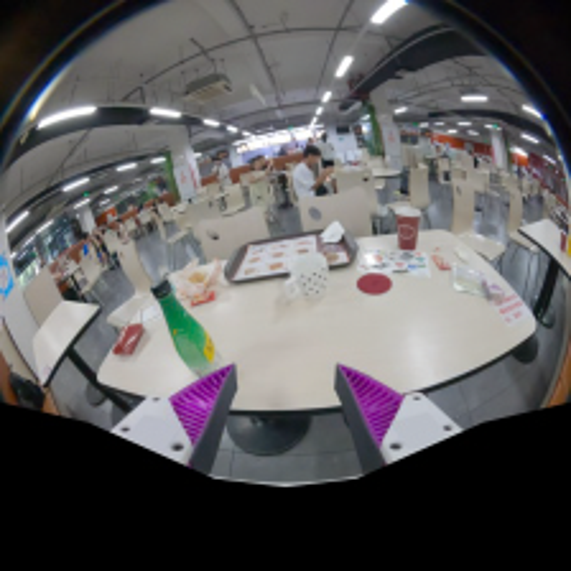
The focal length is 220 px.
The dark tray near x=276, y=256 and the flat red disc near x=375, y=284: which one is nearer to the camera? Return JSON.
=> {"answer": "flat red disc"}
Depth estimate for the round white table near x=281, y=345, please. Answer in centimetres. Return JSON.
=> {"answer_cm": 41.8}
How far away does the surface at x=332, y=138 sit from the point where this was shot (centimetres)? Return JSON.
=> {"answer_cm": 622.0}
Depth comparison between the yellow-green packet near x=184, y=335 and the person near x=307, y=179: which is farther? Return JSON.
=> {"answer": "person"}
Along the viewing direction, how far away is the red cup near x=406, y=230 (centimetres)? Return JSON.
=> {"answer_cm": 58.3}
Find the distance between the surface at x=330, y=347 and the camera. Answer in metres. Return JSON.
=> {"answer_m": 0.389}
